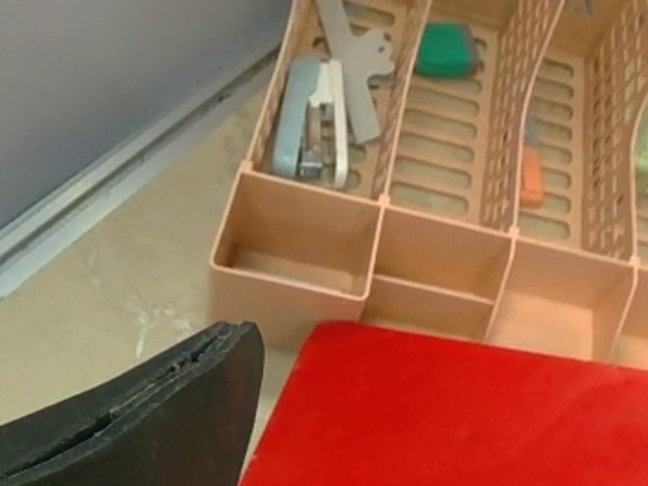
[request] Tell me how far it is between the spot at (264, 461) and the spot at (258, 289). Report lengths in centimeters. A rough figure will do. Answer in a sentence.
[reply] The distance from the spot at (264, 461) to the spot at (258, 289) is 9cm.
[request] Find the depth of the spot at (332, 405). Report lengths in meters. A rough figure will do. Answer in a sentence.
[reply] Seen from the camera, the spot at (332, 405) lies at a depth of 0.43m.
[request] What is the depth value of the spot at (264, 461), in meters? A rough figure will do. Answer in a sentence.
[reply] The camera sees the spot at (264, 461) at a depth of 0.42m.
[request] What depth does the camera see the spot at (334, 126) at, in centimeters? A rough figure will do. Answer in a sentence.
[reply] Along the camera's viewing axis, the spot at (334, 126) is 56cm out.
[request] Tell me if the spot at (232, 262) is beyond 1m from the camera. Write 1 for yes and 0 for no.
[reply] 0
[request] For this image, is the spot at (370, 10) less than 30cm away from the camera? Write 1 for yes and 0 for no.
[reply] 0
